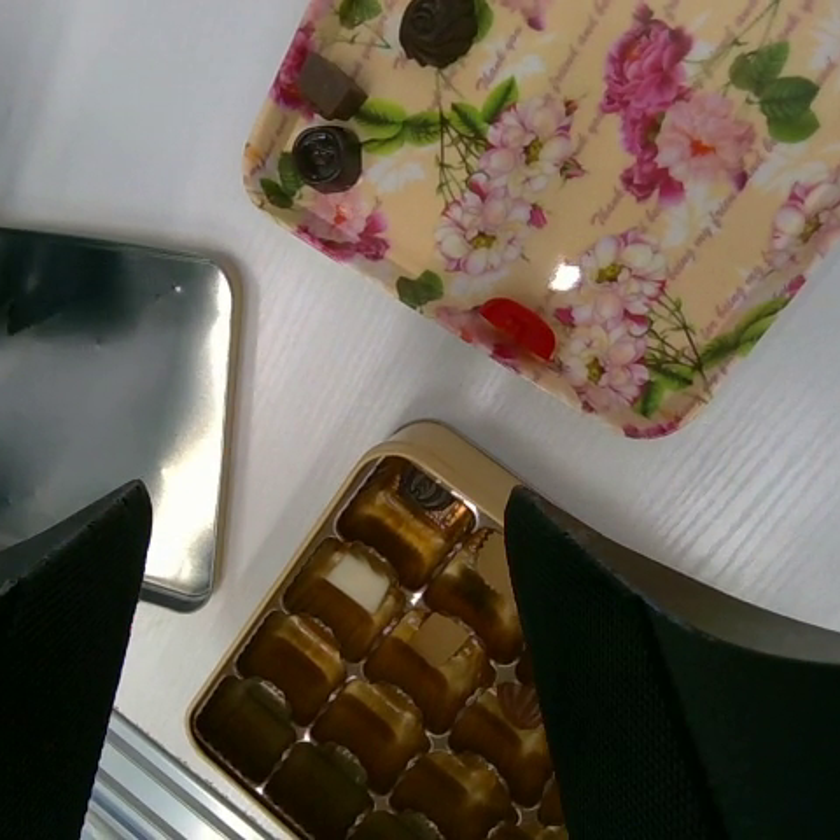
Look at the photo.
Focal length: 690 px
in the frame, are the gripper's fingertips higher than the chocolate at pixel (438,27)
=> no
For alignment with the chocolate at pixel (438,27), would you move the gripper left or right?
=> right
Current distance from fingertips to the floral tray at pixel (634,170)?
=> 190 mm
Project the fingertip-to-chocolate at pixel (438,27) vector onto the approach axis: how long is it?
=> 198 mm
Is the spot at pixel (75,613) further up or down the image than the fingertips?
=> down
